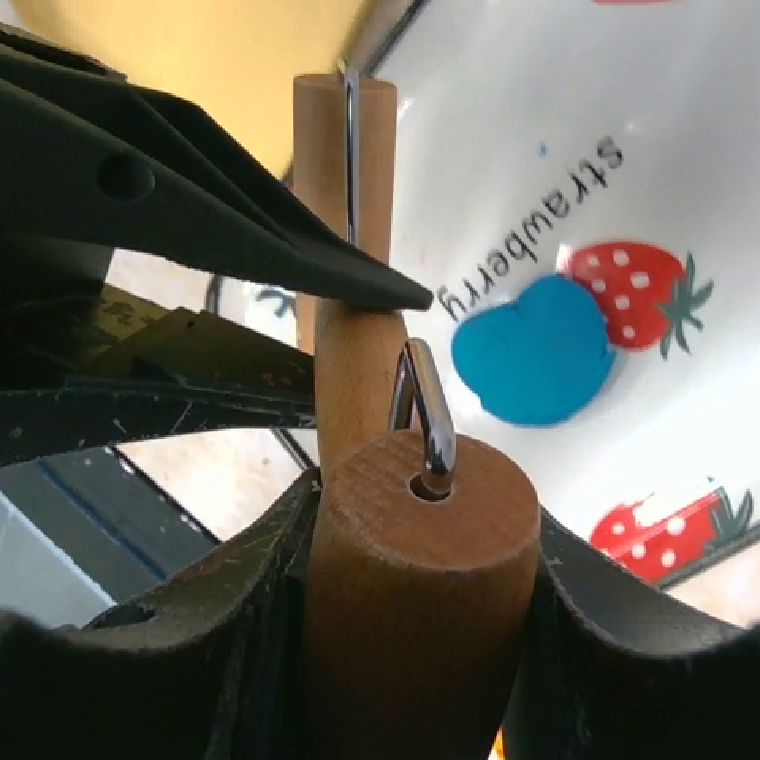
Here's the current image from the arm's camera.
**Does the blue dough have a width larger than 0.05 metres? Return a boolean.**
True

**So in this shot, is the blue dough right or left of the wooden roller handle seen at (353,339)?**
right

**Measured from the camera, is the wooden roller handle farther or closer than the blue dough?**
closer

